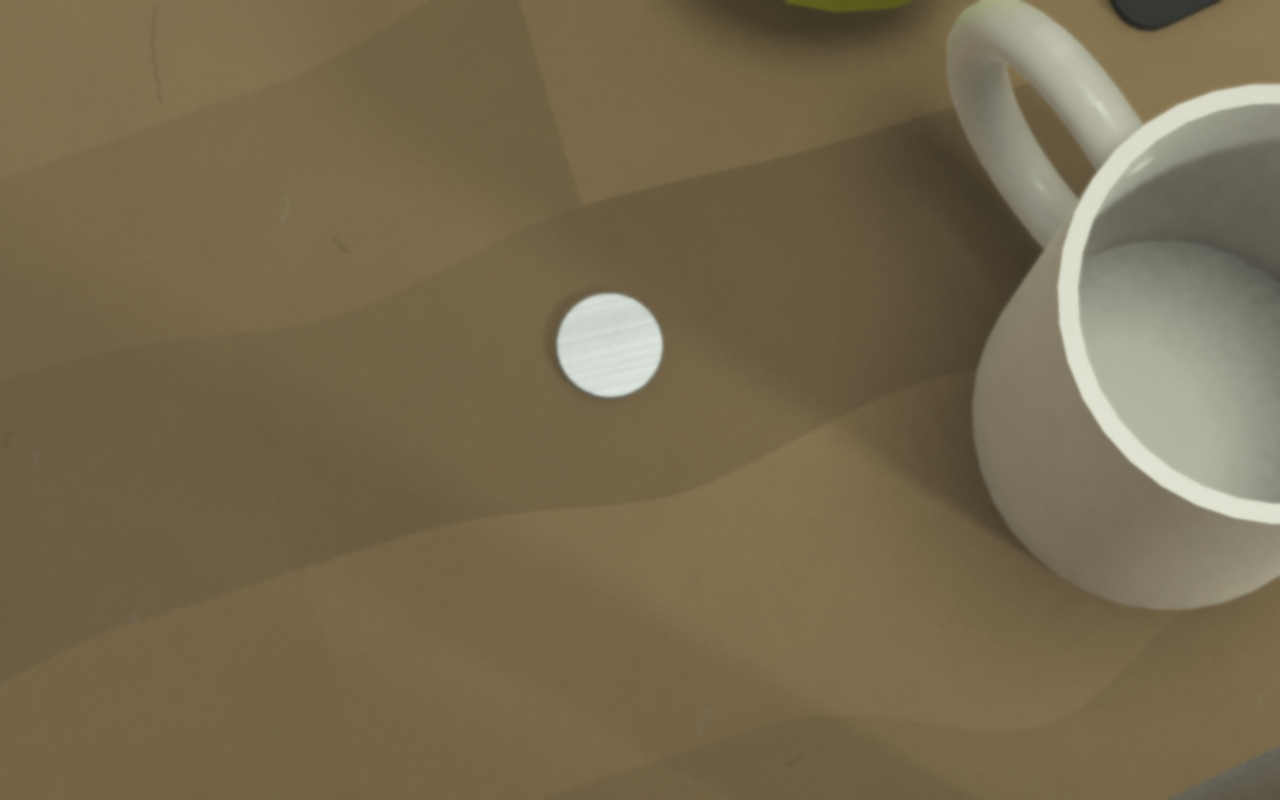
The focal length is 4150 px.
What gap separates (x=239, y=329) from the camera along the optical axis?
72.1cm

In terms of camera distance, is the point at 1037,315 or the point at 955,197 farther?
the point at 955,197

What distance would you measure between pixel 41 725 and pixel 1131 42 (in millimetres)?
226

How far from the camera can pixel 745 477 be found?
72.1 centimetres

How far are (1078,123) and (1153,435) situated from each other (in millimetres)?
94

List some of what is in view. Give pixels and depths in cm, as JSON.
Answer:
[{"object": "coin", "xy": [609, 346], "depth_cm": 72.2}]

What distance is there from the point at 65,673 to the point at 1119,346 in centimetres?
19.1

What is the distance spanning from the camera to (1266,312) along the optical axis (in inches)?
28.59

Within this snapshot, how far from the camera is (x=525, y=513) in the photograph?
0.718m

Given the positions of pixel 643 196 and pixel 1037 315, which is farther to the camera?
pixel 643 196

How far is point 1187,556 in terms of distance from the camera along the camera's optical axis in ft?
2.166

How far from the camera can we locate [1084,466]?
25.42 inches

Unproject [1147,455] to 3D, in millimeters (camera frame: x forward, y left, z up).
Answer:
(620, -76, -8)

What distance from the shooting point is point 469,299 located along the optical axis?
72.4 centimetres

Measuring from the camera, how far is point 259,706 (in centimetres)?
71.0

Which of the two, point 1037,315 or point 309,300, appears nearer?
point 1037,315

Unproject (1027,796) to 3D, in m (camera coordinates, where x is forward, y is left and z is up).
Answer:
(0.713, -0.067, -0.068)
